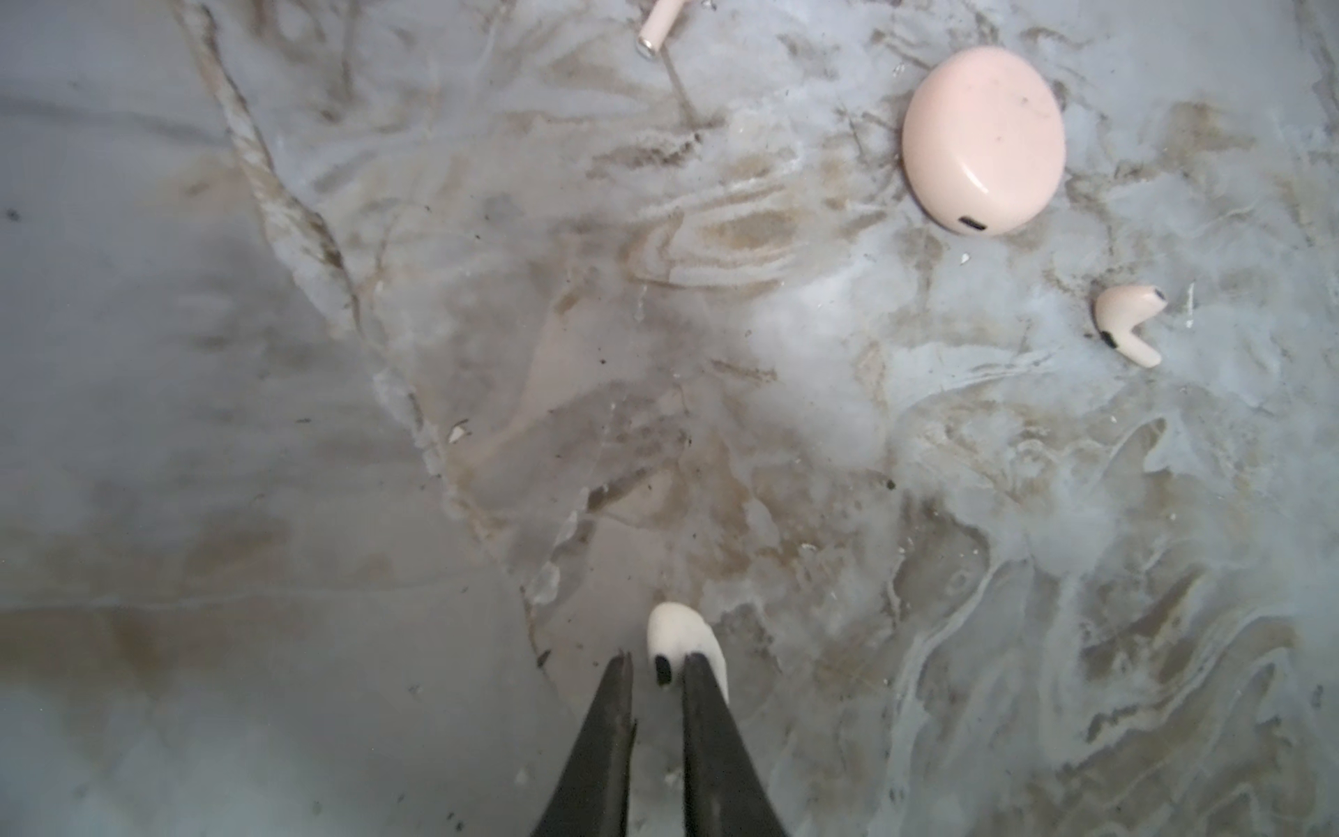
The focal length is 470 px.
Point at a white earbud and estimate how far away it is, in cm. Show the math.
Position in the image: (1127, 303)
Edges: (1125, 356), (1132, 285)
Size in pixels = √((1132 - 1125)² + (356 - 285)²) = 71 px
True size ≈ 2.3 cm
Distance = focal length · true size / size in pixels = 470 · 2.3 / 71 = 15.2 cm
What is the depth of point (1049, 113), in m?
0.135
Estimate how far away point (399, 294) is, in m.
0.100
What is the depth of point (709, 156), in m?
0.125
